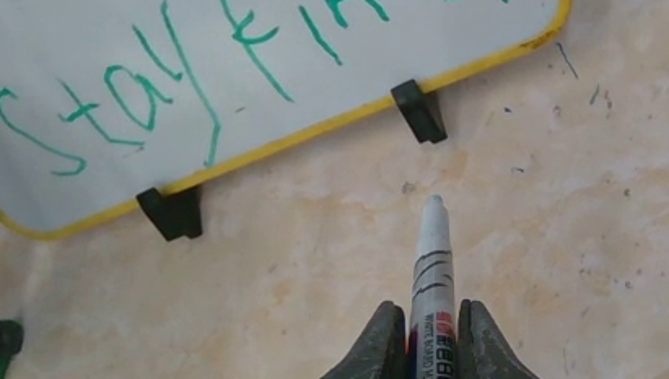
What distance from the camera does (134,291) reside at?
1.414 ft

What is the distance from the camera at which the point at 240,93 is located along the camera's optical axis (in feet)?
1.210

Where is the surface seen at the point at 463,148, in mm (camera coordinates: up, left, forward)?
(21, -66, 355)

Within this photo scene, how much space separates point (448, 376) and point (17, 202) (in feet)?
1.239

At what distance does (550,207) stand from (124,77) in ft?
0.729

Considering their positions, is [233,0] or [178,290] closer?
[233,0]

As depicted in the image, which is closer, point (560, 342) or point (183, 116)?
point (560, 342)

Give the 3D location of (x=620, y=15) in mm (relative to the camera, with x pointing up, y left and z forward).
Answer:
(88, -143, 337)

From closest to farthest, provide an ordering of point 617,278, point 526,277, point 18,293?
point 617,278
point 526,277
point 18,293

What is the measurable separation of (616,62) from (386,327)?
26.0 centimetres

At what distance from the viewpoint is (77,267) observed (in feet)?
1.512

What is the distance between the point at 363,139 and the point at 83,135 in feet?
0.488

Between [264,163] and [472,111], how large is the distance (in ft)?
0.414

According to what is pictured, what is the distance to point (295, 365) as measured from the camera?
14.17 inches

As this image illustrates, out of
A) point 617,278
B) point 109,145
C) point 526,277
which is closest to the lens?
point 617,278

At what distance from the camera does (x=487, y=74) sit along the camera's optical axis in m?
0.363

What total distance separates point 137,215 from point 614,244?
11.24 inches

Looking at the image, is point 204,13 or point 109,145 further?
point 109,145

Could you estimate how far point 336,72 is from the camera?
350 millimetres

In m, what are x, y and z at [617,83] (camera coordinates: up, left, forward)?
(0.052, -0.137, 0.325)

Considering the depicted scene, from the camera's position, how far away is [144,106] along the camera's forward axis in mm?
385

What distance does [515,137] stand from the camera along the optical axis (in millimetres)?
343

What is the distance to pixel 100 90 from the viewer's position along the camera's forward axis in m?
0.385
